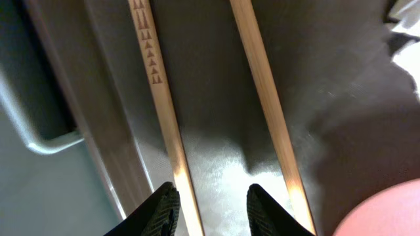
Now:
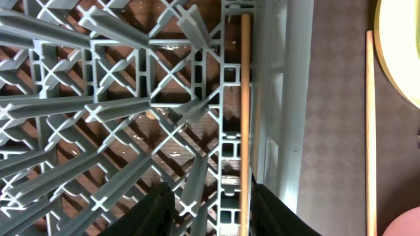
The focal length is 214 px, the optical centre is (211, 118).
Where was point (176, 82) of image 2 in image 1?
out of view
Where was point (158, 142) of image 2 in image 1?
out of view
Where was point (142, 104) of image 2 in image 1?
out of view
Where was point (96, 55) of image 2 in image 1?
out of view
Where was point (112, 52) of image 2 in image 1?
out of view
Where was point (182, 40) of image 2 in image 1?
out of view
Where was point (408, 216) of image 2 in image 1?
[382, 206]
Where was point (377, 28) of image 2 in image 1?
out of view
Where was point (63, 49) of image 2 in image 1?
out of view
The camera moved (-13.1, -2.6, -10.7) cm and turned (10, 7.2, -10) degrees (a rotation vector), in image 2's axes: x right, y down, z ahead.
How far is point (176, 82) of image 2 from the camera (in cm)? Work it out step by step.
Match in image 1: out of view, so can't triangulate
Estimated depth ~ 19.2 cm
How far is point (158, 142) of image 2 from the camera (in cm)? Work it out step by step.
Match in image 1: out of view, so can't triangulate
Estimated depth ~ 21.2 cm
